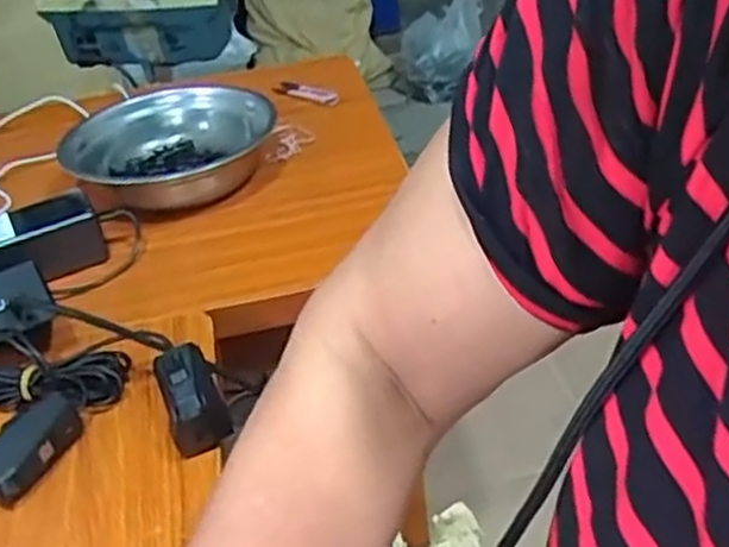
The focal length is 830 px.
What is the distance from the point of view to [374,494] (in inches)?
12.86

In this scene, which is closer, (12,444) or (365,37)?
(12,444)

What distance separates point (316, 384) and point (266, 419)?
0.081 ft

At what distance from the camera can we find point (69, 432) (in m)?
0.526

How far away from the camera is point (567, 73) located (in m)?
0.228

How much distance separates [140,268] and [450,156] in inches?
18.63

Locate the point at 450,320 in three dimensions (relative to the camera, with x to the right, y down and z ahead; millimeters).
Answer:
(30, 16, 290)

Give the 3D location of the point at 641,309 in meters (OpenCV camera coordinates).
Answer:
(0.077, 0.010, 0.231)

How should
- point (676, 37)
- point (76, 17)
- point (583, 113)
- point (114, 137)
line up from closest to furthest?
point (676, 37), point (583, 113), point (114, 137), point (76, 17)

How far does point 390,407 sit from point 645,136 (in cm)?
15.6

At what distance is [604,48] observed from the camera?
0.721 feet

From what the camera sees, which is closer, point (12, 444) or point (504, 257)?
point (504, 257)

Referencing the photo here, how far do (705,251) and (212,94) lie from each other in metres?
0.703

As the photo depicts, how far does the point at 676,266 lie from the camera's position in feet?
0.709

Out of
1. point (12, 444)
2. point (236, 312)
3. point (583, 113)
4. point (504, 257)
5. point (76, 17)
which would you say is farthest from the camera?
point (76, 17)

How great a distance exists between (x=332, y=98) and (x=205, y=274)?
32.8 centimetres

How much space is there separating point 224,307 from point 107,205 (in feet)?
0.582

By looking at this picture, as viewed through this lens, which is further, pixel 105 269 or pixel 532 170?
pixel 105 269

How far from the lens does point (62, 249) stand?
0.691 m

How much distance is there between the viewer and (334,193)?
0.762 meters

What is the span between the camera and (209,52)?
121.7cm

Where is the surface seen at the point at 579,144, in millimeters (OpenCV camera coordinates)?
(61, -36, 233)

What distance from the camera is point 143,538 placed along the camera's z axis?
1.552 feet
